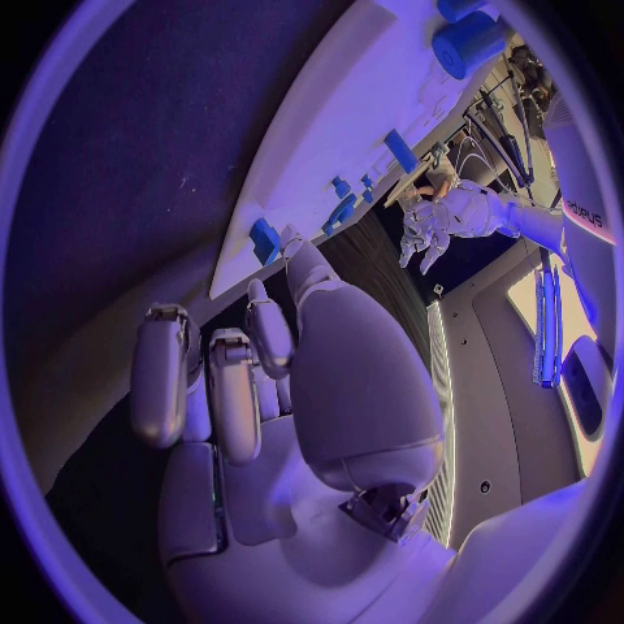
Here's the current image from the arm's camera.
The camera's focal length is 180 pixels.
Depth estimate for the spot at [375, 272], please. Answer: 167.0 cm
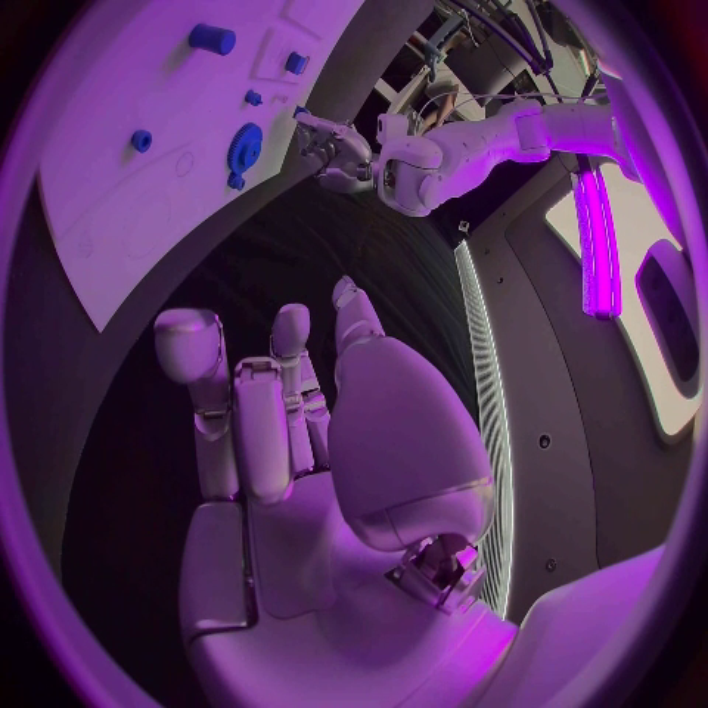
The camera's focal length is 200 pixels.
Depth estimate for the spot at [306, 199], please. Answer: 110.4 cm
